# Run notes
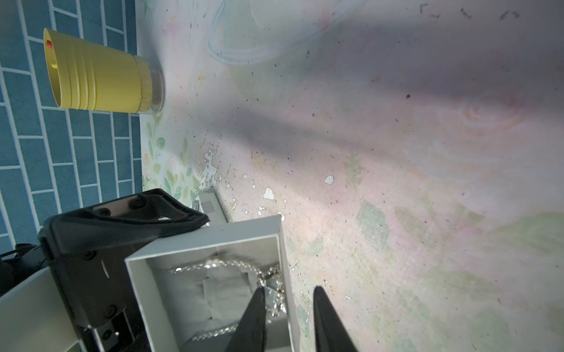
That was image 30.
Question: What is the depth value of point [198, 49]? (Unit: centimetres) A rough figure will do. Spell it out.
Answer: thirty-four centimetres

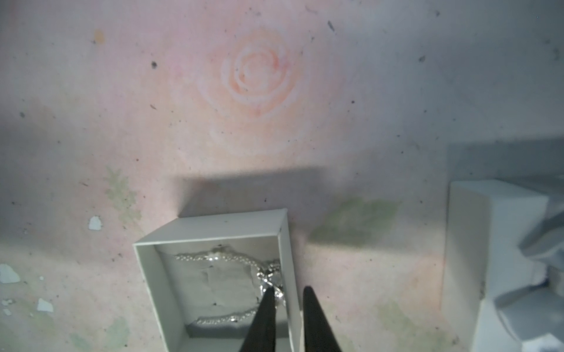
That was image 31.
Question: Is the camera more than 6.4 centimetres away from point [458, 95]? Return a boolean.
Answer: true

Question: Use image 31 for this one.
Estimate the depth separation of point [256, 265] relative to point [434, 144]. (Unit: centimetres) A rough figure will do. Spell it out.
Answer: two centimetres

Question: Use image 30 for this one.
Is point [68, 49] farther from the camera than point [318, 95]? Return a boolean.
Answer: true

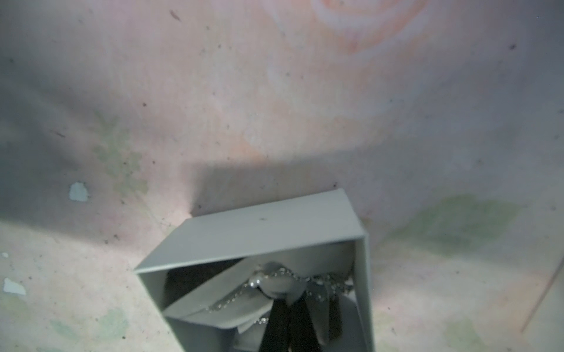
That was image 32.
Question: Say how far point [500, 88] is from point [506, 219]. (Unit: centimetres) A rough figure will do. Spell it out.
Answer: five centimetres

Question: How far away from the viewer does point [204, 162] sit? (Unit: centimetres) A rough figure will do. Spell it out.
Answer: eight centimetres

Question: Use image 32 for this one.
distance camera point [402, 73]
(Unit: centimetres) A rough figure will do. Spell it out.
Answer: seven centimetres

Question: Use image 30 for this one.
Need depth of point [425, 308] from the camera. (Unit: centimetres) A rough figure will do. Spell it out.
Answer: twenty centimetres

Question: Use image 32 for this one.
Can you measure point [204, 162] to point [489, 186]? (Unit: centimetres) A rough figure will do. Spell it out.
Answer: eleven centimetres

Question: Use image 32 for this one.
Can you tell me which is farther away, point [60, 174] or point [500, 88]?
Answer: point [60, 174]

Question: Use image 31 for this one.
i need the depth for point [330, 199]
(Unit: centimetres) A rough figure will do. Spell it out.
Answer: eleven centimetres

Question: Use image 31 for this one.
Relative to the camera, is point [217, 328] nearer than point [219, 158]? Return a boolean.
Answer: false

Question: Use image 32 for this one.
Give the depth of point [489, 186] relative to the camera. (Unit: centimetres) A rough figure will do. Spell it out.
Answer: eight centimetres

